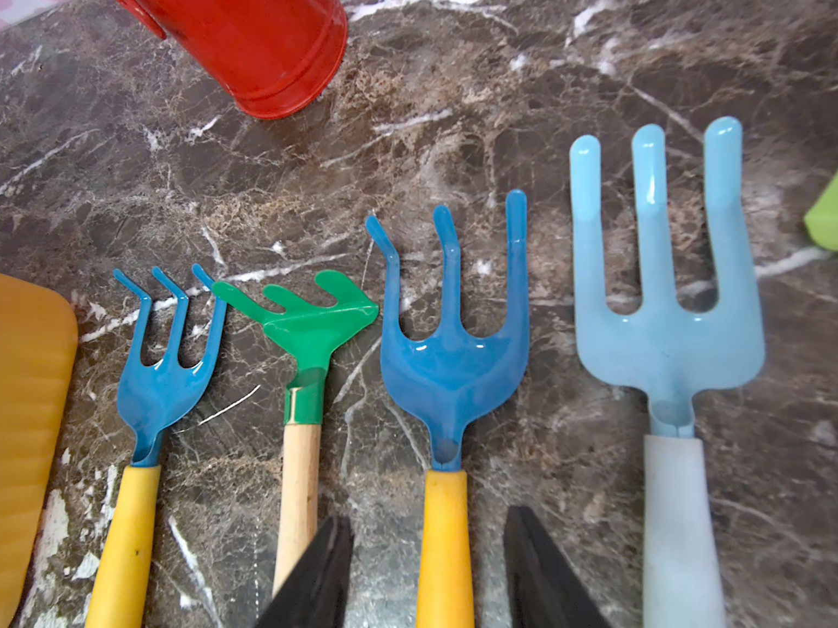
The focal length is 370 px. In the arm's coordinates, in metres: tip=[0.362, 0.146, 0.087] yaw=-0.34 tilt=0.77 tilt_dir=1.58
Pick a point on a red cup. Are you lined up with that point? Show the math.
Red cup: pixel (270, 46)
Where the gripper would land if it went straight down: (481, 493)
Gap right in the picture ≈ -0.102 m
Gap up in the picture ≈ 0.216 m
Picture right, in the arm's axes = (cos(yaw), sin(yaw)) = (cos(-0.34), sin(-0.34)) = (0.943, -0.333)
Picture up, in the arm's axes = (-sin(yaw), cos(yaw)) = (0.333, 0.943)
Move = gap right * picture right + gap up * picture up = -0.102 * (0.943, -0.333) + 0.216 * (0.333, 0.943) = (-0.024, 0.238) m
Target = tip + move = (0.362, 0.146) + (-0.024, 0.238) = (0.338, 0.384) m
Length of the move = sqrt((-0.024)^2 + 0.238^2) = 0.239 m
Lined up (within 0.02 m)? 0.239 >= 0.02, so no
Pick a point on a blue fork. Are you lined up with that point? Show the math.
Blue fork: pixel (161, 389)
Where the gripper would land if it went straight down: (481, 493)
Gap right in the picture ≈ -0.190 m
Gap up in the picture ≈ 0.045 m
Picture right, in the arm's axes = (cos(yaw), sin(yaw)) = (cos(-0.34), sin(-0.34)) = (0.943, -0.333)
Picture up, in the arm's axes = (-sin(yaw), cos(yaw)) = (0.333, 0.943)
Move = gap right * picture right + gap up * picture up = -0.190 * (0.943, -0.333) + 0.045 * (0.333, 0.943) = (-0.164, 0.106) m
Target = tip + move = (0.362, 0.146) + (-0.164, 0.106) = (0.198, 0.252) m
Length of the move = sqrt((-0.164)^2 + 0.106^2) = 0.195 m
Lined up (within 0.02 m)? 0.195 >= 0.02, so no
